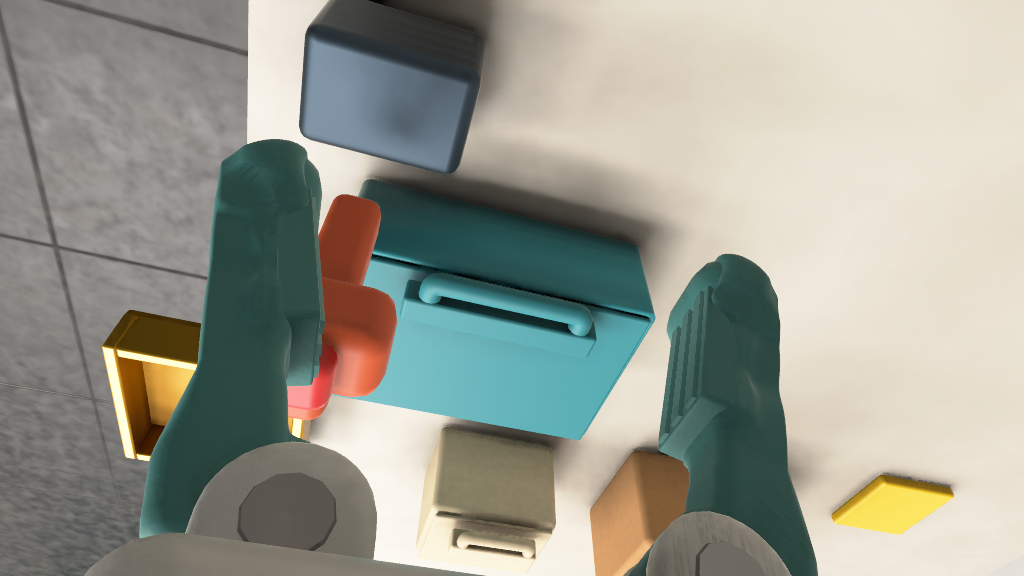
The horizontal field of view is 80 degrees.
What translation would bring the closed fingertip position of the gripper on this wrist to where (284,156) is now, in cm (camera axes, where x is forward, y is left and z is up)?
(-2.2, 3.7, 1.3)

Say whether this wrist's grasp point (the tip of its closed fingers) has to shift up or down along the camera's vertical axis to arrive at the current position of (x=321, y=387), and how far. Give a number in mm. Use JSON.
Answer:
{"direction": "down", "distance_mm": 34}

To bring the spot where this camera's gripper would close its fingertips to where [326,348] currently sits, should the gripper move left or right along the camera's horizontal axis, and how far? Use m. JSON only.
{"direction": "left", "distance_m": 0.046}

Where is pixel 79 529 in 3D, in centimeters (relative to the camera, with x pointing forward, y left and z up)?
(235.1, 165.4, -92.4)

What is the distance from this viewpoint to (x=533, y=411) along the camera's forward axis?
1.166ft

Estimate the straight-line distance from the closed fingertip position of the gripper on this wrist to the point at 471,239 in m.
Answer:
0.191

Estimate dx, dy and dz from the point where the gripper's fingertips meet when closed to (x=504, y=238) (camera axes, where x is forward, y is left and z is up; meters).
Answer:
(0.198, 0.004, 0.017)

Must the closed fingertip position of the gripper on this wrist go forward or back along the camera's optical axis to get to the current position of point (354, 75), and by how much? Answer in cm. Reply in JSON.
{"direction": "forward", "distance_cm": 11.8}

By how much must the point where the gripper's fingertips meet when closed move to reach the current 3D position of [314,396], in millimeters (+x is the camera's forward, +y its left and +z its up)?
(31, 49, -36)

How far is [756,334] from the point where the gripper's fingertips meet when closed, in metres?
0.049

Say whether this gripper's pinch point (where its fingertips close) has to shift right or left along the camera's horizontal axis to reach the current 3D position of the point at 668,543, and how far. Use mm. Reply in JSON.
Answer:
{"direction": "right", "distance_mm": 19}

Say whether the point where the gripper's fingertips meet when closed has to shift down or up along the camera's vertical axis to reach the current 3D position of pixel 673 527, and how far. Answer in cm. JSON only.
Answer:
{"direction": "down", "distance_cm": 3.8}

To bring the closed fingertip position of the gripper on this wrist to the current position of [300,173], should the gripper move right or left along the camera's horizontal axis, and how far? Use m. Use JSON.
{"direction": "left", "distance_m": 0.034}

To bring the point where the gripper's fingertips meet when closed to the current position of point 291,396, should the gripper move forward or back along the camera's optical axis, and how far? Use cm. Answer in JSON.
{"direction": "forward", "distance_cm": 3.1}

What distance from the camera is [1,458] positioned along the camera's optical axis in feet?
6.697

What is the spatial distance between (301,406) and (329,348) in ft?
0.057

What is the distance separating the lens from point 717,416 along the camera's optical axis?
0.312 feet

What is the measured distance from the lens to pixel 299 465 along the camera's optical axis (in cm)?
6.6

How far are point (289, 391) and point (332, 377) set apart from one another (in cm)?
1.1
